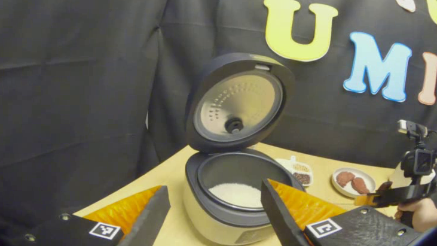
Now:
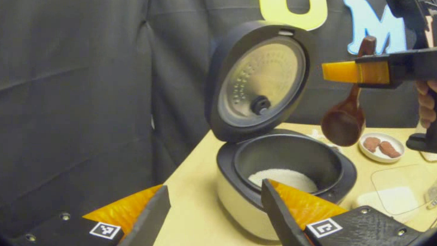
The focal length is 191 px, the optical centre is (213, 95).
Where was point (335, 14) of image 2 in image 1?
[337, 48]
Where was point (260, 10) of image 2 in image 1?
[265, 35]
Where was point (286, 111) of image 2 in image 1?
[259, 135]
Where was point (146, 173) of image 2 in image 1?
[130, 166]
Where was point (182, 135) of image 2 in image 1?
[171, 137]
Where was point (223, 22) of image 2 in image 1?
[228, 41]
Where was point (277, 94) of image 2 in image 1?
[251, 119]
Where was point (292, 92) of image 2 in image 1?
[266, 119]
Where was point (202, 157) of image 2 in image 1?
[178, 161]
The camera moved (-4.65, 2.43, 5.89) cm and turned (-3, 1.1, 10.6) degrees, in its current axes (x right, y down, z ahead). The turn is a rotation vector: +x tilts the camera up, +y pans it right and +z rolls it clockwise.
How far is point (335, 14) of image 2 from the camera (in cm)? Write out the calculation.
Match in image 1: (337, 48)
Lens distortion: too large to triangulate
Depth by eye ≈ 66.1 cm
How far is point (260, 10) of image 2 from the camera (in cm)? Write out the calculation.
Match in image 1: (265, 35)
Lens distortion: too large to triangulate
Depth by eye ≈ 76.7 cm
